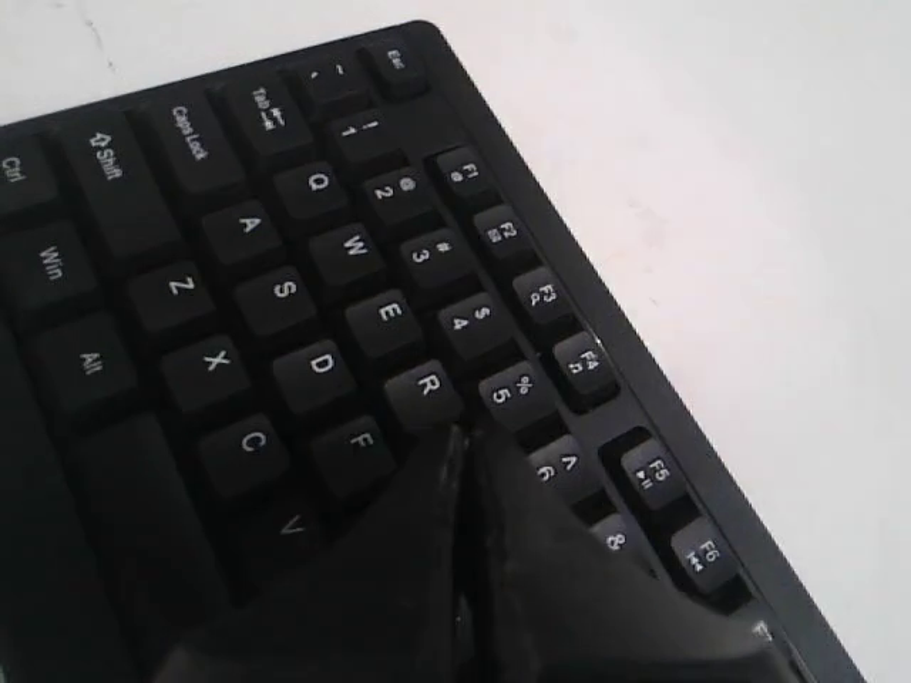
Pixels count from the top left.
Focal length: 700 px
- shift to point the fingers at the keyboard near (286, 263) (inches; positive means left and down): 1.6, -1.1
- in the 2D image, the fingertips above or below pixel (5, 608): above
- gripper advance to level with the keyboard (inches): 2.1
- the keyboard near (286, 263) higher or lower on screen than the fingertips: higher
